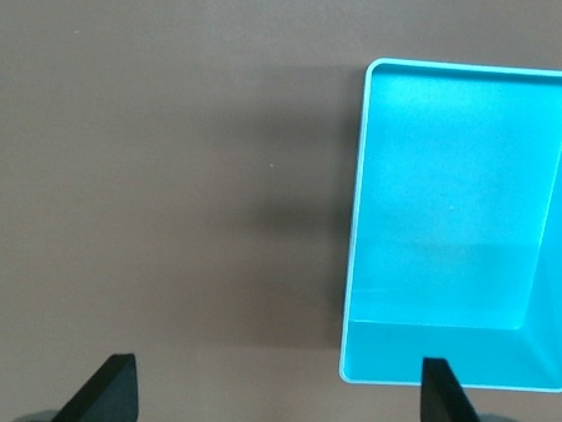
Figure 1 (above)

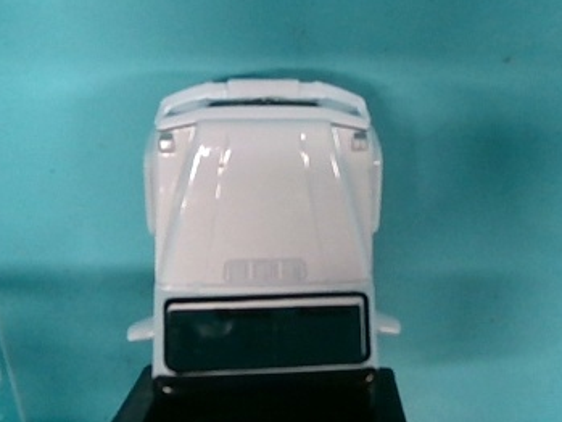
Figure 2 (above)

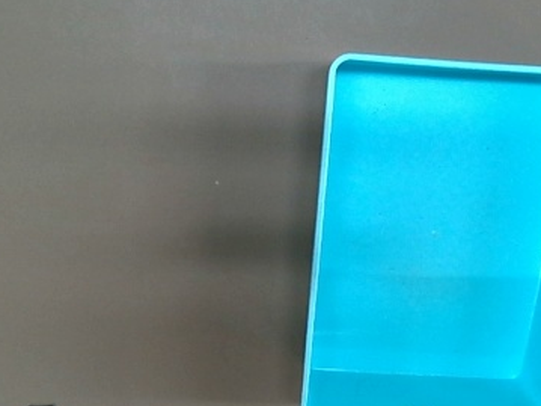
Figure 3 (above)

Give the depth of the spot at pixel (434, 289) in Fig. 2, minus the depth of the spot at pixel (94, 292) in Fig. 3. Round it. -15 inches
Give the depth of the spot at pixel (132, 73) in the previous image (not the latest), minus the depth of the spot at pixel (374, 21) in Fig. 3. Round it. -13 inches
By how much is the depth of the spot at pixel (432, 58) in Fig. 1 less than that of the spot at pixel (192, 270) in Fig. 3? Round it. 3 inches
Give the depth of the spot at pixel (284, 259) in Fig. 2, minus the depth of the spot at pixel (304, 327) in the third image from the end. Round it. -18 inches
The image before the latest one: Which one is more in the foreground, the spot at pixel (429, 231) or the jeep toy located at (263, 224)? The jeep toy located at (263, 224)
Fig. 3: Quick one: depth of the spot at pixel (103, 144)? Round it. 20 inches
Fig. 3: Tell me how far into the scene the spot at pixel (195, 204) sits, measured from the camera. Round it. 21 inches
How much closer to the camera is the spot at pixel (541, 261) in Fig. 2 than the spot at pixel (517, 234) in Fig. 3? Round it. 14 inches
